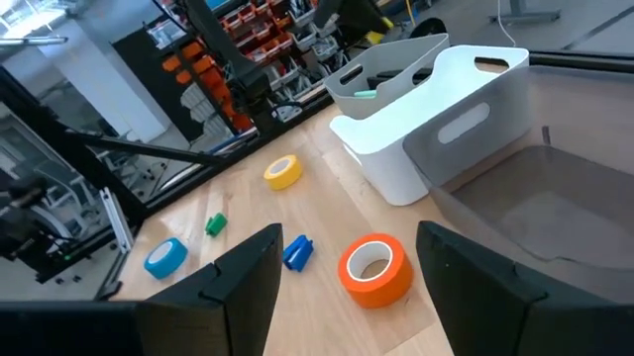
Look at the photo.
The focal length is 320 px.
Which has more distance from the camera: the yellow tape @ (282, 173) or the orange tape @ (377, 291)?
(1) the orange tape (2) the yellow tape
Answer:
2
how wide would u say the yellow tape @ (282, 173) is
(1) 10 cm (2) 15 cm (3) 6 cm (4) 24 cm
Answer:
3
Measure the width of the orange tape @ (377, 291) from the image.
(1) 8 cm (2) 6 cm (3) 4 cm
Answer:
2
